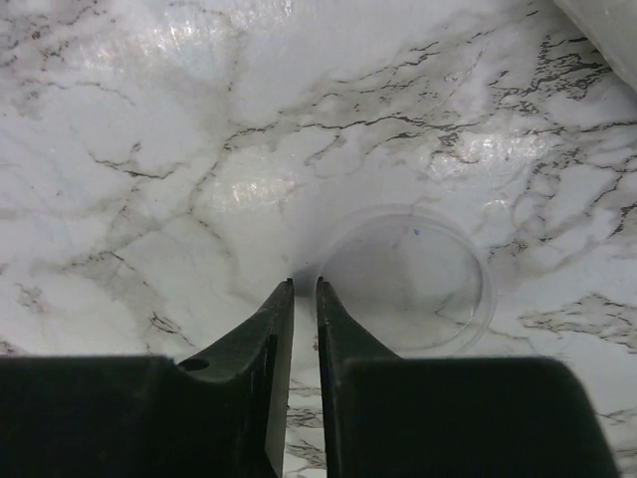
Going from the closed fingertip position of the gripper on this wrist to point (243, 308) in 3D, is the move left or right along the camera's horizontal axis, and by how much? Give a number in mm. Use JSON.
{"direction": "left", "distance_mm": 26}

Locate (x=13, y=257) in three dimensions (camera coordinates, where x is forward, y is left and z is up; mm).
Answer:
(163, 130, -7)

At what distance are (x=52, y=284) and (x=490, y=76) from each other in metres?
0.187

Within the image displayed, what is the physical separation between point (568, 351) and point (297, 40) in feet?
0.495

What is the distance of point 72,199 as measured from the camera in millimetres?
147

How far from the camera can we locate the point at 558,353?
15.3 centimetres

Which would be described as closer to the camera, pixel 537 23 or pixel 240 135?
pixel 537 23

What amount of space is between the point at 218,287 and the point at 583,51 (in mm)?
143

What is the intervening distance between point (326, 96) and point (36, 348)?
0.602 feet

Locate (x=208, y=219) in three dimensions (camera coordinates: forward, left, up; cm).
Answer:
(14.4, 4.1, 0.8)

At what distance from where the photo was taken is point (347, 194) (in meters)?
0.133

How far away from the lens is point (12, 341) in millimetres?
188

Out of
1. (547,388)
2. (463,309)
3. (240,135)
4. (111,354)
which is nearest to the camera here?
(547,388)

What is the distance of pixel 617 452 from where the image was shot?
0.175 meters

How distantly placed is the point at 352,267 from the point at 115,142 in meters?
0.094

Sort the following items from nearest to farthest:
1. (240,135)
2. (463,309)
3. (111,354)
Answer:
(240,135) < (463,309) < (111,354)

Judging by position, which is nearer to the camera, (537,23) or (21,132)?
(537,23)

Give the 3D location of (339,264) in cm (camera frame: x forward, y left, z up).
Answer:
(14.6, -0.7, -0.9)

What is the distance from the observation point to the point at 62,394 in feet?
0.107

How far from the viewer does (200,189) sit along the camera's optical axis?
0.139m

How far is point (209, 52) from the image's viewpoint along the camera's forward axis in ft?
0.385

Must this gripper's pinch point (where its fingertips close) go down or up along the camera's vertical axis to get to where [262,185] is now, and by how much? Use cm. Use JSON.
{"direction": "up", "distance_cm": 3.9}

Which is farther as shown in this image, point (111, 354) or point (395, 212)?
point (111, 354)

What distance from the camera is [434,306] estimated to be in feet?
0.492

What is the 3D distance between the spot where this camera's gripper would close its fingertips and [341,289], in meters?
0.014

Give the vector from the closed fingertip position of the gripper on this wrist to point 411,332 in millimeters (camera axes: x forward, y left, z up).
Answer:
(8, -42, -17)

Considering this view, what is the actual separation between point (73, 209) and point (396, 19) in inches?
5.23
